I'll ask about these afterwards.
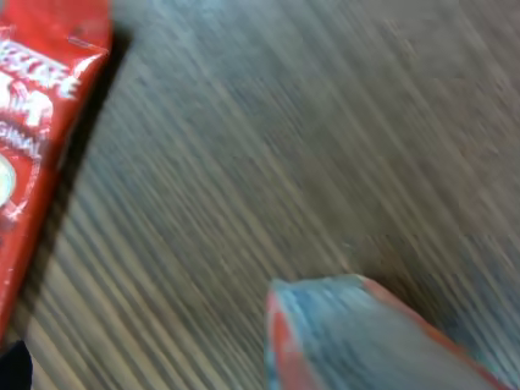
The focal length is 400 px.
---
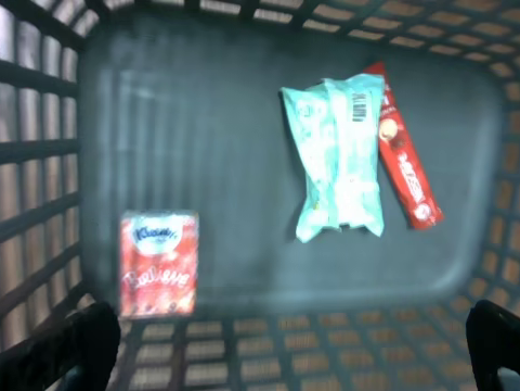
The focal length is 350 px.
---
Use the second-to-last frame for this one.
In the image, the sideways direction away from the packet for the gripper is right.
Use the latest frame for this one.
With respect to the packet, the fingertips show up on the right side of the frame.
